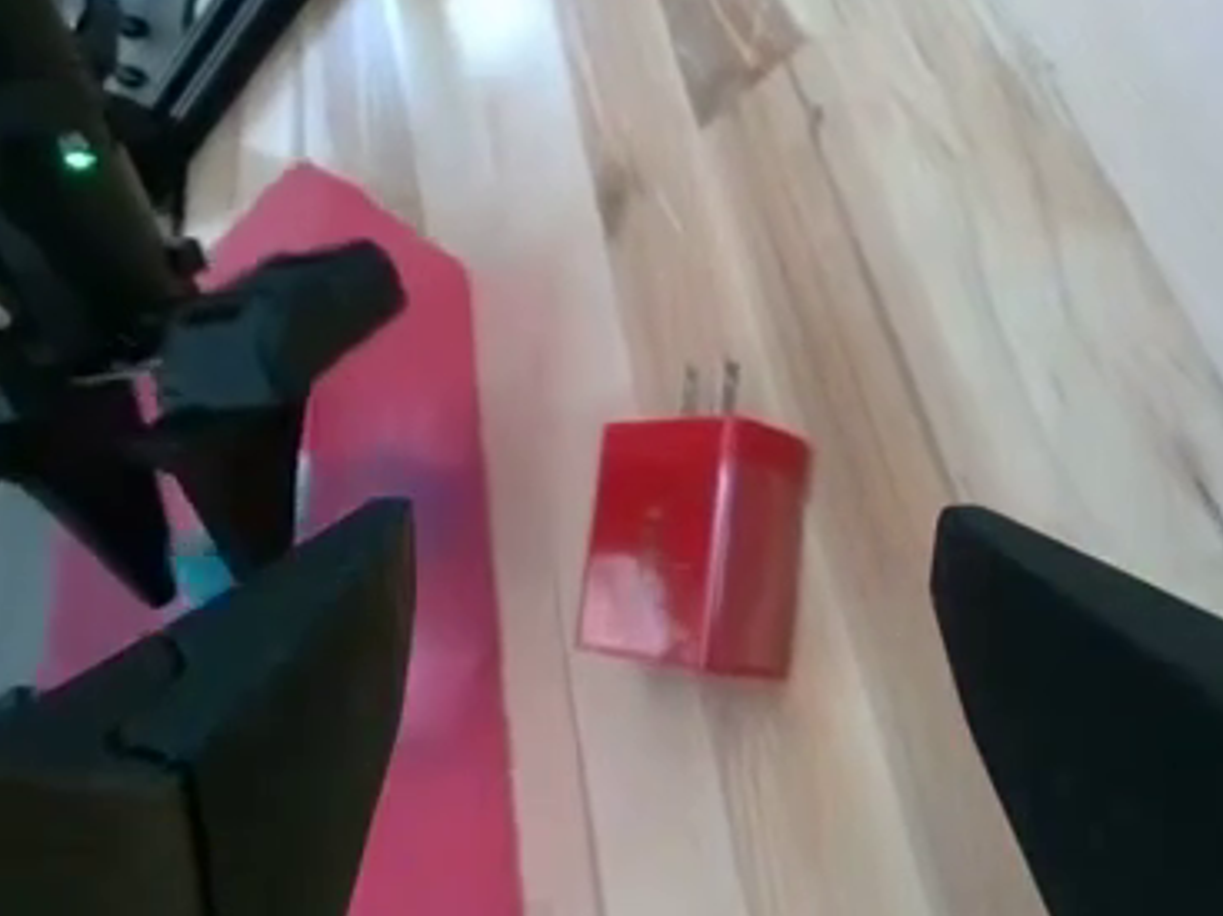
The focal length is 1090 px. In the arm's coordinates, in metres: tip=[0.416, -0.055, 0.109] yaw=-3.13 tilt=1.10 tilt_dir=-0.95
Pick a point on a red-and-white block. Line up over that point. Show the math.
Red-and-white block: pixel (694, 547)
Spot straight below the gripper: (1192, 690)
Error right in the image: about -0.086 m
Error up in the image: about 0.038 m
Image right, in the arm's axes = (cos(yaw), sin(yaw)) = (cos(-3.13), sin(-3.13)) = (-1.000, -0.012)
Image up, in the arm's axes = (-sin(yaw), cos(yaw)) = (0.012, -1.000)
Move = error right * image right + error up * image up = -0.086 * (-1.000, -0.012) + 0.038 * (0.012, -1.000) = (0.086, -0.037) m
Target = tip + move = (0.416, -0.055) + (0.086, -0.037) = (0.502, -0.092) m
Distance to move = sqrt(0.086^2 + (-0.037)^2) = 0.094 m
Already lined up (within 0.02 m)? 0.094 >= 0.02, so no
